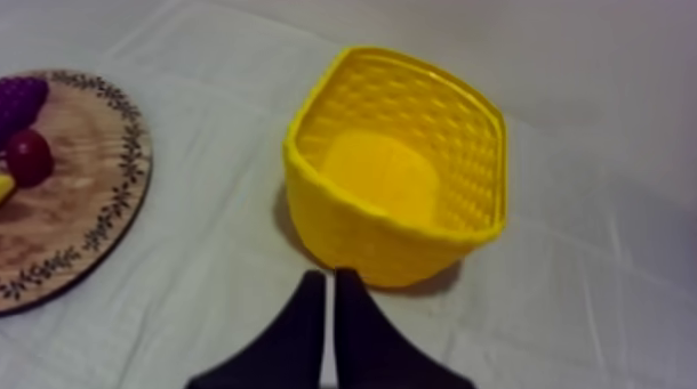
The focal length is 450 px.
Depth to the spot at (x=438, y=189), please. Reply in plain English.
Answer: I'd say 0.474 metres.
Find the depth of the spot at (x=650, y=129). Reply in plain English.
Answer: 0.588 metres.
Distance from the spot at (x=185, y=91) to the spot at (x=438, y=189)? Reply in plain English.
Answer: Roughly 0.303 metres.
Estimate the camera's range to the spot at (x=19, y=63). Reply in plain English.
Answer: About 0.433 metres from the camera.
What's the distance from my viewpoint to the spot at (x=613, y=75)? Reply in plain English.
Answer: About 0.554 metres from the camera.
Compute the depth of the spot at (x=216, y=210) in camera coordinates. Reply in plain English.
Answer: Somewhere near 0.388 metres.
How much distance separates the camera from the spot at (x=185, y=91)? Reply in plain English.
Answer: It's about 0.473 metres away.
